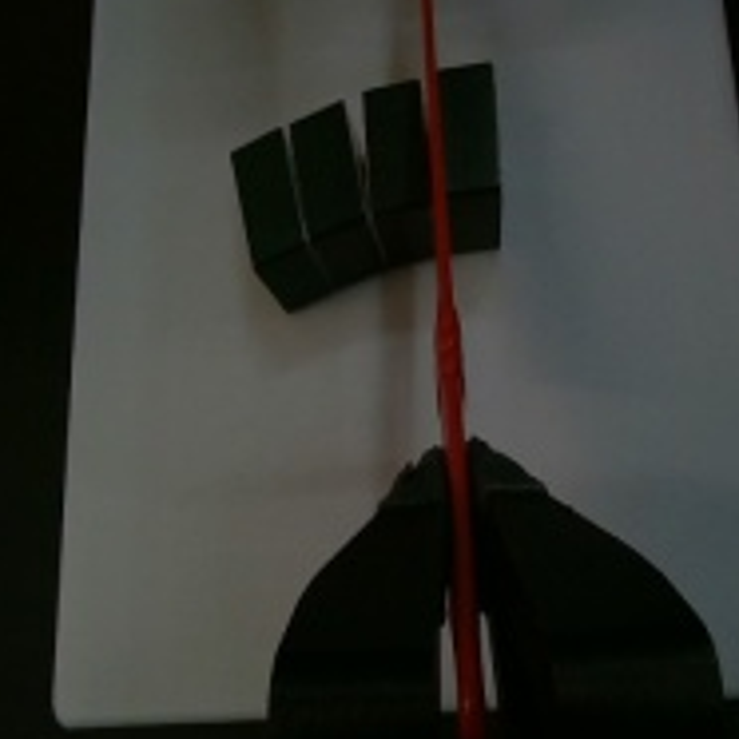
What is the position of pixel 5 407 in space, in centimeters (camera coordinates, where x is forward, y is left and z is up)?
(26.9, 15.0, -1.2)

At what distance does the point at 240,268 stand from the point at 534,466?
0.131 m

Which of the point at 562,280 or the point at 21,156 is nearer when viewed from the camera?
the point at 562,280

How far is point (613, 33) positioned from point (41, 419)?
0.852 ft

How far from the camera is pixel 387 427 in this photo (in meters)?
0.233

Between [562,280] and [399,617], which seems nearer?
[399,617]

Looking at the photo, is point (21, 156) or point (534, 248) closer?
point (534, 248)

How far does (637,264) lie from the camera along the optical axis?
0.225 meters

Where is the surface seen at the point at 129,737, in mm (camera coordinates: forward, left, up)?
(230, 88, -101)

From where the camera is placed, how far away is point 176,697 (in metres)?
0.229

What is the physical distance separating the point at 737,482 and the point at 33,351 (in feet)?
0.911

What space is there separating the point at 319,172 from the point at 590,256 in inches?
4.02

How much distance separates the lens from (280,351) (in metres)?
0.248

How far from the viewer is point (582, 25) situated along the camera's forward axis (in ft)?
0.817

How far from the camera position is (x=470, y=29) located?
0.259 m

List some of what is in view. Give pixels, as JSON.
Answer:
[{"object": "red knife", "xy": [443, 299]}]

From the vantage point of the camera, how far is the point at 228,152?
271 millimetres

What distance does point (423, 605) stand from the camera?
81mm
